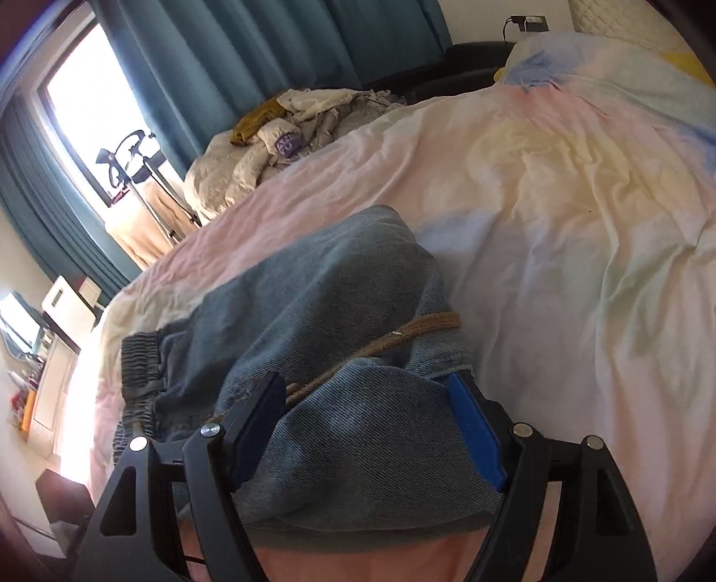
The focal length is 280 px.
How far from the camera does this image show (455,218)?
0.920 feet

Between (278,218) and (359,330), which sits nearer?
(359,330)

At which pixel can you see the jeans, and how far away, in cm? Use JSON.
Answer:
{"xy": [322, 287], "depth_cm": 17.0}

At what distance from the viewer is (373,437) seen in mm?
102

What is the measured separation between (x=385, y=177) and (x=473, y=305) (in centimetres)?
23.3

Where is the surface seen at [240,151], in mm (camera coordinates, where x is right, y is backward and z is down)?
(-527, -954, -635)

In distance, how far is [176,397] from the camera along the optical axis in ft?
0.601

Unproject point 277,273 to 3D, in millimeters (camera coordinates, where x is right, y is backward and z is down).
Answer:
(-76, -229, -24)

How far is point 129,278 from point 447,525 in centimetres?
198.2

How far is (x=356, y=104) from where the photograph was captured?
86.3cm

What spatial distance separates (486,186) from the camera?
0.959ft

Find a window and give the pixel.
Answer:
[81, 103]

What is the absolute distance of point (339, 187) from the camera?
0.379 meters

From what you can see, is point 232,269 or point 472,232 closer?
point 472,232

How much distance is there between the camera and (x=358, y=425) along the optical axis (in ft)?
0.344

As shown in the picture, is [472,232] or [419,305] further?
[472,232]

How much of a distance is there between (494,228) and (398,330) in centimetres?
18.2

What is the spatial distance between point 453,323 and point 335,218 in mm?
243

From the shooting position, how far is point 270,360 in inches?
5.83
